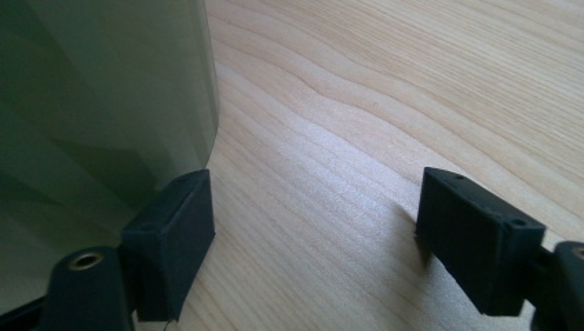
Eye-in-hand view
[request] Tell me the distance between the camera and the point at <504, 29>.
[reply] It's 15.8 cm away.
[request] checking depth order, the point at <519, 219> or the point at <305, 221> nearer the camera?
[reply] The point at <519, 219> is in front.
[request] So how far away from us is the point at <495, 233> in this picture?
[reply] It's roughly 6.2 cm from the lens.
[request] How far does the point at <393, 311> lie from the point of view of this shot?
[reply] Around 9.1 cm.
[request] Which one's further back, the point at <566, 295> or the point at <409, 130>?
[reply] That would be the point at <409, 130>.
